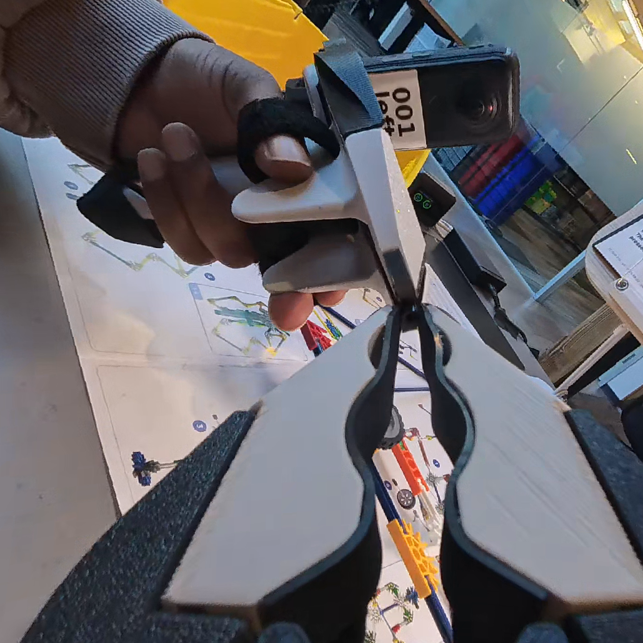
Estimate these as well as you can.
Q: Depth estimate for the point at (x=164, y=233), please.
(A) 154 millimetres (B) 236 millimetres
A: (B)
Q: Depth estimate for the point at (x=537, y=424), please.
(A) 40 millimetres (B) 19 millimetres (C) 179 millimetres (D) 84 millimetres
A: (D)
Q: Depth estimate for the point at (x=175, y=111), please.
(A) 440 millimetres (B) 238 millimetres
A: (B)
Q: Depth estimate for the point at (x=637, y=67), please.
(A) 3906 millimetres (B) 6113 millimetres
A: (A)
